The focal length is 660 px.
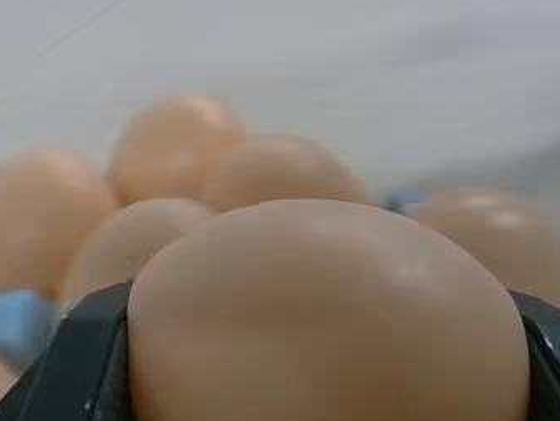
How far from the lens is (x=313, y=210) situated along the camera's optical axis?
8.0cm

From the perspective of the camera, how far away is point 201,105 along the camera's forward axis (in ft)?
0.63

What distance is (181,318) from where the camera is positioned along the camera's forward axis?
2.90 inches

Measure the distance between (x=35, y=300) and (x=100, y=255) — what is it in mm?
17

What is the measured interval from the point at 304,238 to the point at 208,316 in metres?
0.01

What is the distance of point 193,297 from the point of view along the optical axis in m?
0.07

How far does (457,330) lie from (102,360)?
0.04 m

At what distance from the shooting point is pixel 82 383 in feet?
0.22

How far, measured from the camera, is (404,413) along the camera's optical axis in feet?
0.22

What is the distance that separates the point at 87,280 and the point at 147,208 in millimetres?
22

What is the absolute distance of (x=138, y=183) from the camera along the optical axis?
0.590 ft

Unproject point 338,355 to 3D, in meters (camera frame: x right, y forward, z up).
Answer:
(0.006, 0.069, -0.015)

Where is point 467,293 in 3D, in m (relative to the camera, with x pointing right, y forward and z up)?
(0.021, 0.074, -0.009)

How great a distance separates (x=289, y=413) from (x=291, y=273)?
1.5 centimetres

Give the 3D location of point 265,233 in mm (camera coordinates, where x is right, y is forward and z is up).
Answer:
(-2, 76, -3)

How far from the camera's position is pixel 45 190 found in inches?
6.35

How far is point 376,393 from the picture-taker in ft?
0.22
